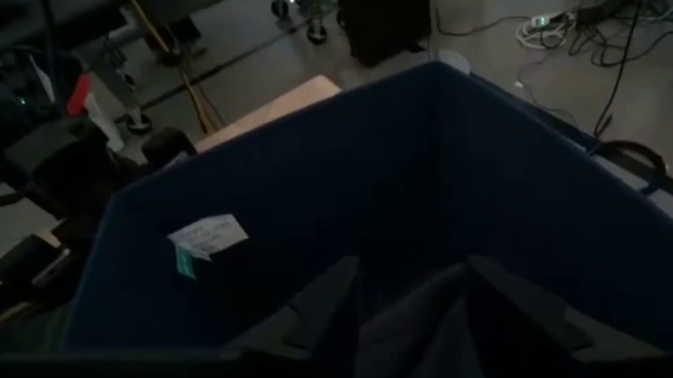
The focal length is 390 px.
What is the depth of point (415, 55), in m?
2.116
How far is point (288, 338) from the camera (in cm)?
6.2
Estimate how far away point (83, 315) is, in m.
0.209
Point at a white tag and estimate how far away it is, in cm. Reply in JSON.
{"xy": [215, 232], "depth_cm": 30.7}
